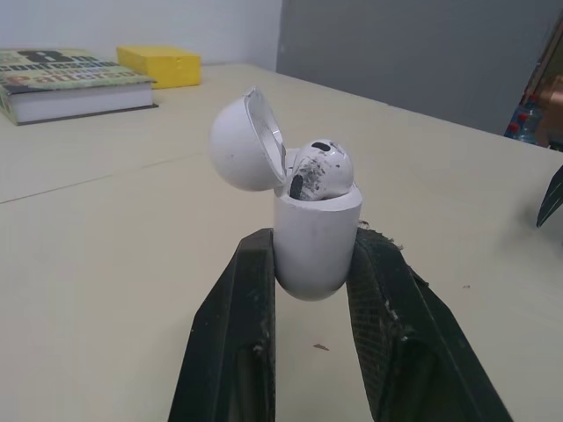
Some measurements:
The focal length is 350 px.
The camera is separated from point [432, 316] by 2.5 inches.
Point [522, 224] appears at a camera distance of 12.0 inches.
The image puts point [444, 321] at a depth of 2.5 inches.
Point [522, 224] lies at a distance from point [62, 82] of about 20.5 inches.
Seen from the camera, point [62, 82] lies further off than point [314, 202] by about 13.3 inches.
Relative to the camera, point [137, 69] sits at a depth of 22.3 inches.
